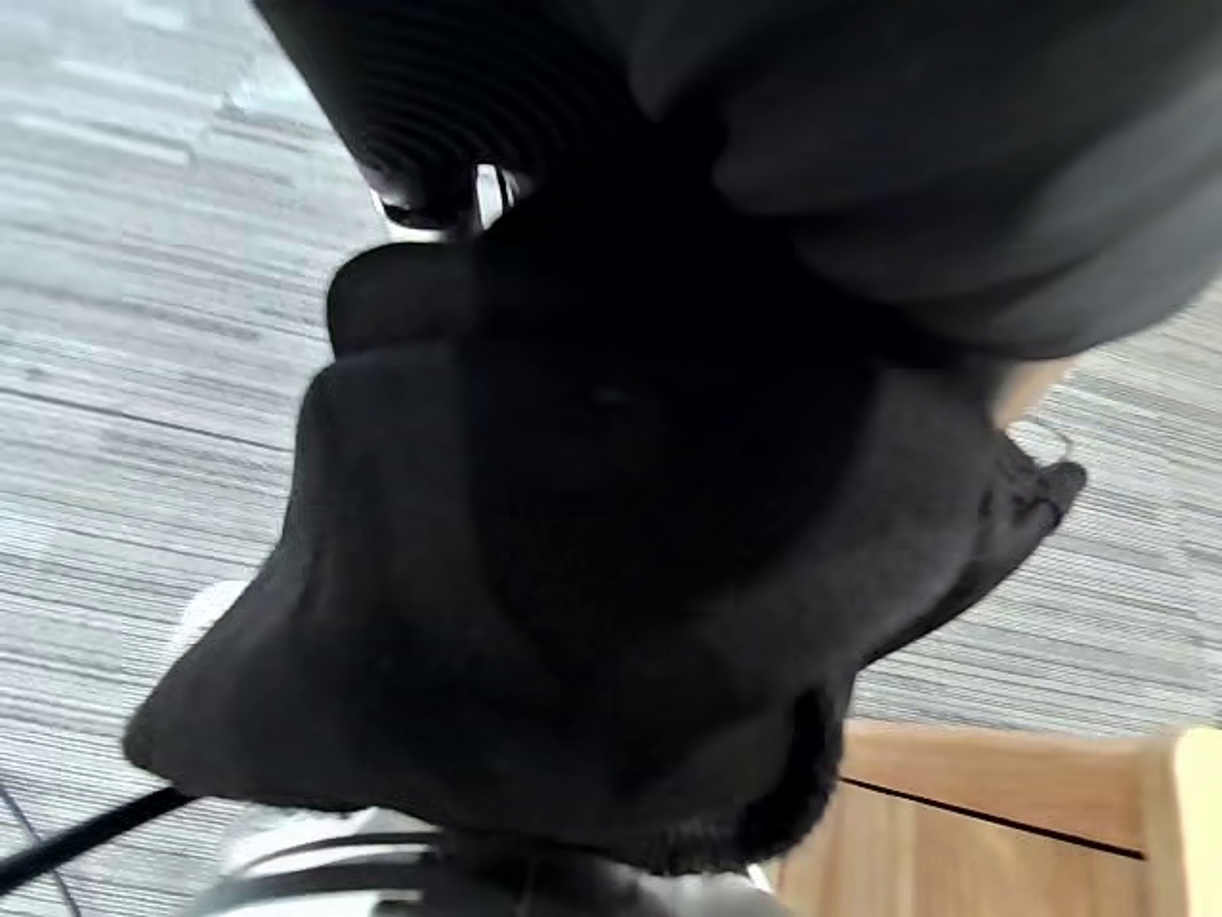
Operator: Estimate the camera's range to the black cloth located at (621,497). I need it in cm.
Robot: 6.5 cm.
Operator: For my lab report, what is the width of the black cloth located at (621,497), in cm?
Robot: 7.9 cm.
